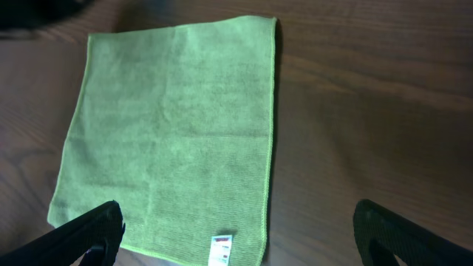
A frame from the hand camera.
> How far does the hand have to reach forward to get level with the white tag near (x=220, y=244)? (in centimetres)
Approx. 10.9 cm.
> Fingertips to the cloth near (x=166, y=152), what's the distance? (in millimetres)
Approx. 223 mm.
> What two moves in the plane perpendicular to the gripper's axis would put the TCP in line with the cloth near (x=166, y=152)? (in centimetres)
Left 8.6 cm; down 7.8 cm.
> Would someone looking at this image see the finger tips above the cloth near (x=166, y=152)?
No.
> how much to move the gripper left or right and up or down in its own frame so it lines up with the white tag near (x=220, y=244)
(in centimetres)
Left 1.5 cm; down 14.4 cm.
